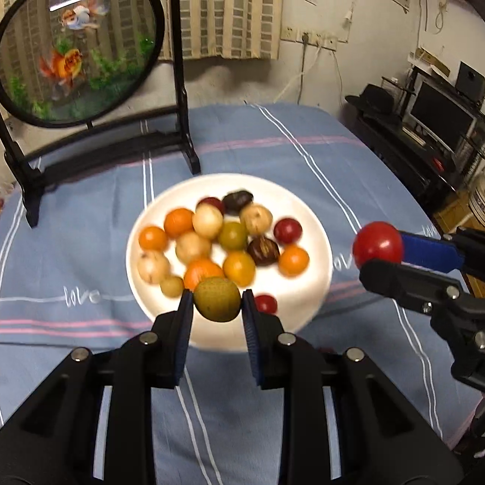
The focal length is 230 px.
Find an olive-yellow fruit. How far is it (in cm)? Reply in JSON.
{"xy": [217, 304], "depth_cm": 11.3}
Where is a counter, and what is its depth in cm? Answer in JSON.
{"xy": [67, 239], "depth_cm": 31.3}
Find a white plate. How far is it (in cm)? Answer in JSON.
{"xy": [313, 276], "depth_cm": 26.1}
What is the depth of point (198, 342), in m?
0.206
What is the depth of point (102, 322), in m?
0.235
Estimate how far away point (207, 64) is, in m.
0.800
